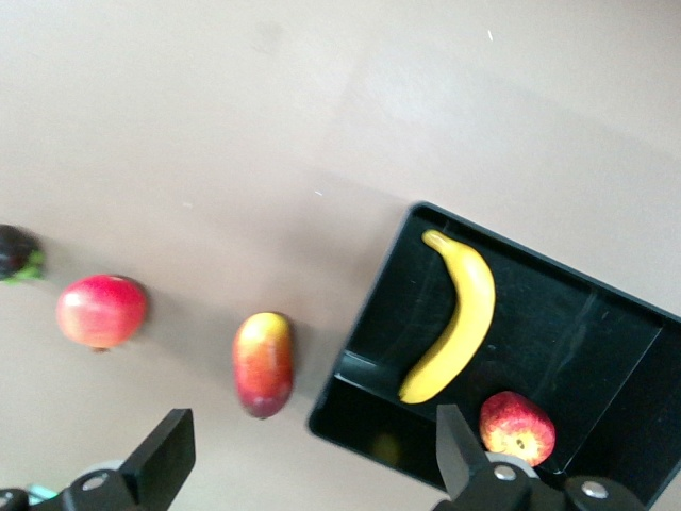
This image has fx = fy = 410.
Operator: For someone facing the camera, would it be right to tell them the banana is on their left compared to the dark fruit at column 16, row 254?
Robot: Yes
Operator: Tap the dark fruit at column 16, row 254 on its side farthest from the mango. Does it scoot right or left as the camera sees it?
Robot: Right
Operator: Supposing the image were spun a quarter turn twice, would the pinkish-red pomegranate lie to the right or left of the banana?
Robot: Right
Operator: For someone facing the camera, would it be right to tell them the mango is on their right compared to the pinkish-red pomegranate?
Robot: No
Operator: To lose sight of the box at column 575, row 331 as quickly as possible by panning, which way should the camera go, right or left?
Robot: Left
